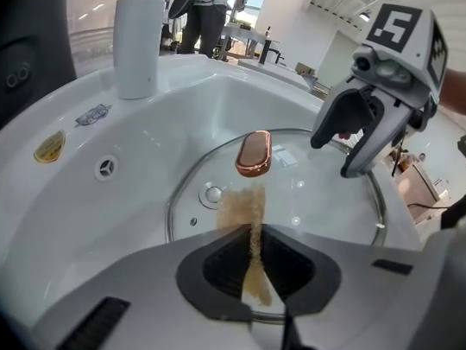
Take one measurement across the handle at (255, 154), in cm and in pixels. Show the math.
True size ≈ 3.4 cm
Opposite edges: (238, 154), (271, 154)
Apparent size = 271 - 238 = 33 px
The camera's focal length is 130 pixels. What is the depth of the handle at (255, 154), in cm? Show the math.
Distance from the camera = focal length · true size / apparent size = 130 · 3.4 / 33 = 13.4 cm
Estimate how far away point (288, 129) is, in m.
0.29
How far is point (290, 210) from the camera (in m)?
0.26
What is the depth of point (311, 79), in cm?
321.6
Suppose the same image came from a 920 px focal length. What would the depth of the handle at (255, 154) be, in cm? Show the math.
Distance from the camera = focal length · true size / apparent size = 920 · 3.4 / 33 = 94.8 cm
